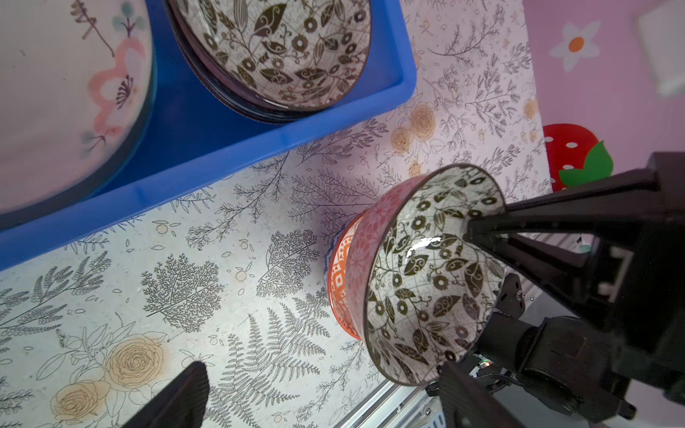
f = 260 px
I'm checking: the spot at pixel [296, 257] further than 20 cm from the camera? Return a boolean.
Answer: true
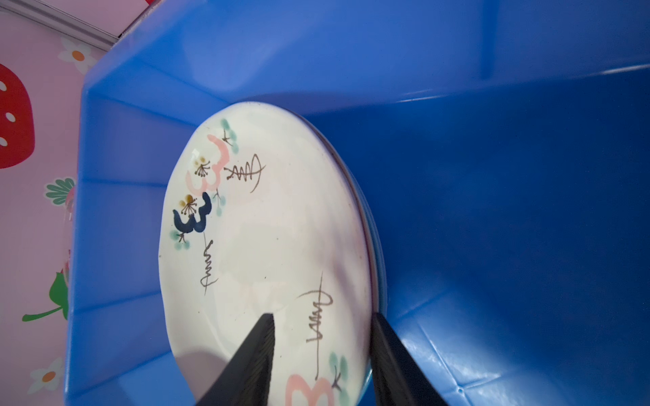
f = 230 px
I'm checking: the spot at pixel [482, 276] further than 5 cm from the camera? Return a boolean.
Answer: true
